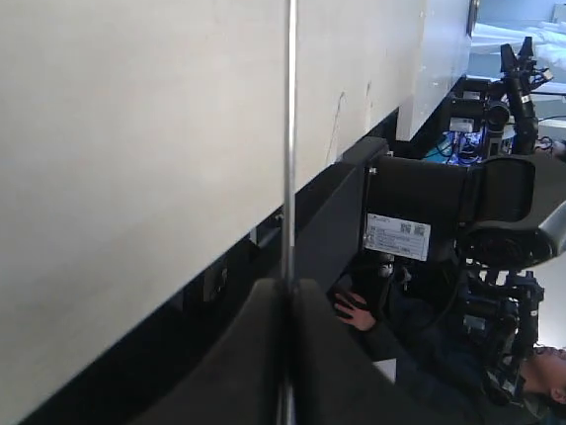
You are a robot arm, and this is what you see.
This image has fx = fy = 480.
Judging by eye, the surface at (89, 119) is 16.2 cm from the camera.
The surface at (329, 207) lies at a distance from the surface at (308, 49) of about 12.8 cm.
Depth-wise, of the surface at (7, 287) and the surface at (103, 281), the nearer is the surface at (7, 287).
The estimated distance from the surface at (103, 281) to the surface at (89, 119) is 6.0 cm.
In camera coordinates, the surface at (308, 49) has a depth of 33.9 cm.
Between the surface at (329, 207) and the surface at (518, 77), the nearer to the camera turns out to be the surface at (329, 207).
The direct distance between the surface at (44, 50) and the surface at (7, 287) works out to 7.0 cm.
